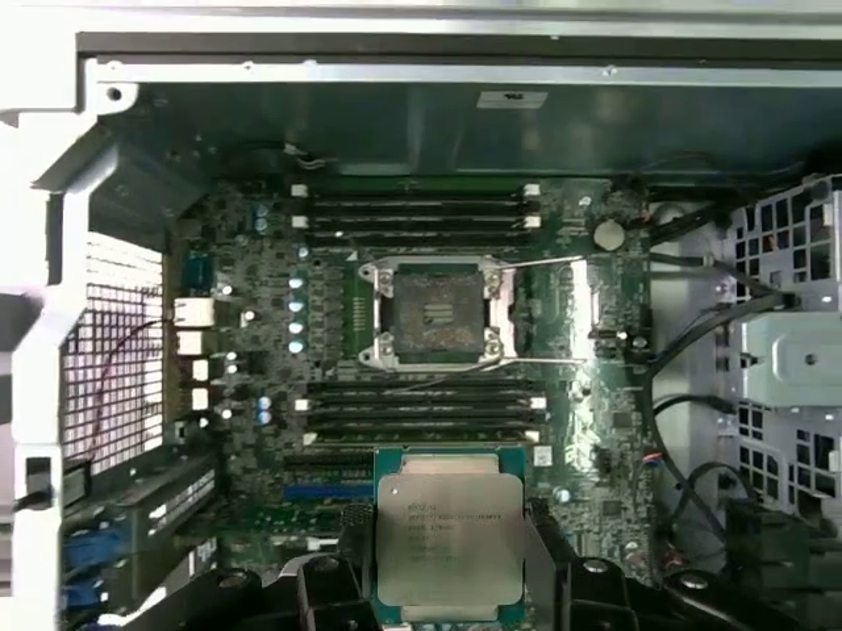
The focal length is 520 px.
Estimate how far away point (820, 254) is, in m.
0.28
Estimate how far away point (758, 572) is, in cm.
27.4
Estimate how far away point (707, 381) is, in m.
0.36
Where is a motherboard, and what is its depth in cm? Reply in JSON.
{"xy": [422, 312], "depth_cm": 34.3}
